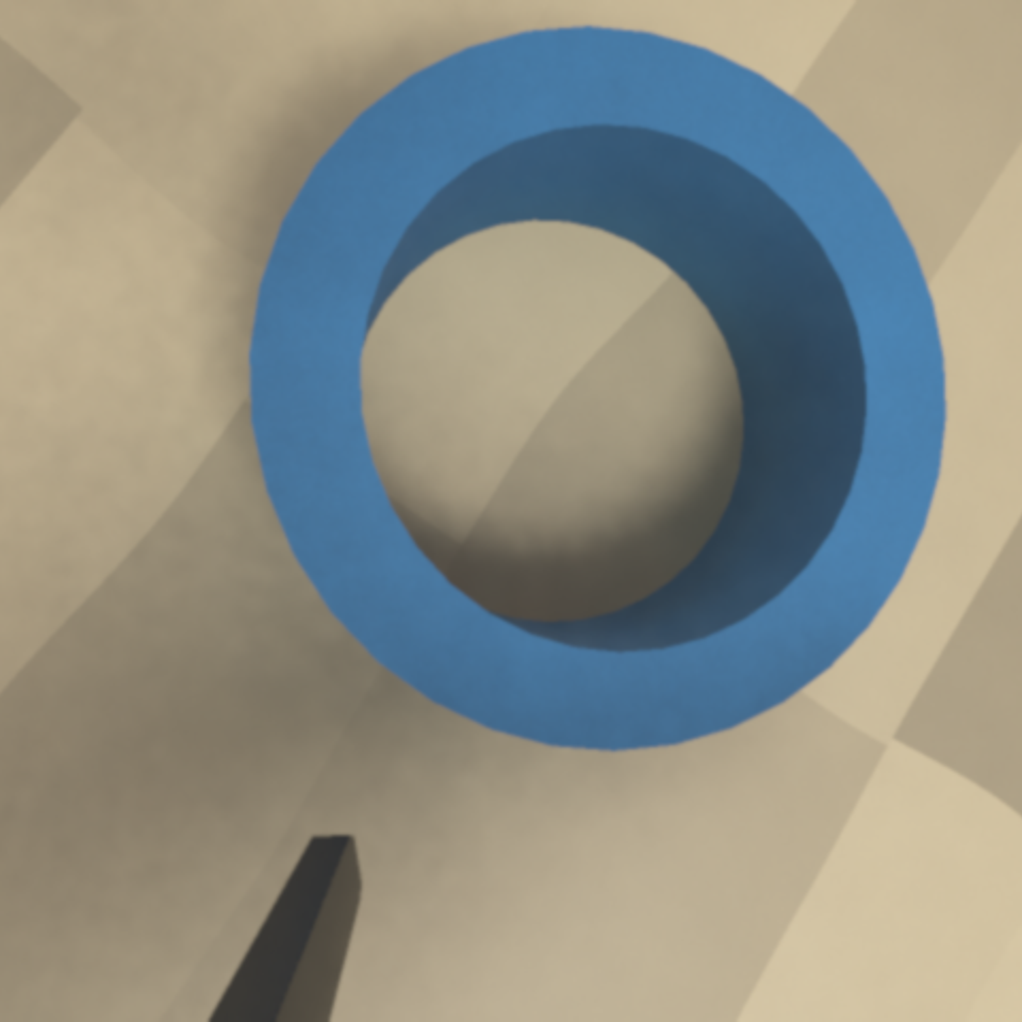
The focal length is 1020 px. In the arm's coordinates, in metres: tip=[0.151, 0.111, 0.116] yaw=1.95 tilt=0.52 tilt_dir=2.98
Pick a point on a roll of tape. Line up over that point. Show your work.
Roll of tape: at (778, 309)
Going straight down, the gripper lands at: (582, 747)
Gap right in the picture ≈ 0.029 m
Gap up in the picture ≈ 0.079 m
Picture right, in the arm's axes = (cos(yaw), sin(yaw)) = (cos(1.95), sin(1.95)) = (-0.370, 0.929)
Picture up, in the arm's axes = (-sin(yaw), cos(yaw)) = (-0.929, -0.370)
Move = gap right × picture right + gap up × picture up = 0.029 × (-0.370, 0.929) + 0.079 × (-0.929, -0.370) = (-0.084, -0.002) m
Goal = tip + move = (0.151, 0.111) + (-0.084, -0.002) = (0.067, 0.109) m
Length of the move = √((-0.084)² + (-0.002)²) = 0.084 m
Lined up before moving (within 0.02 m)? 0.084 ≥ 0.02, so no
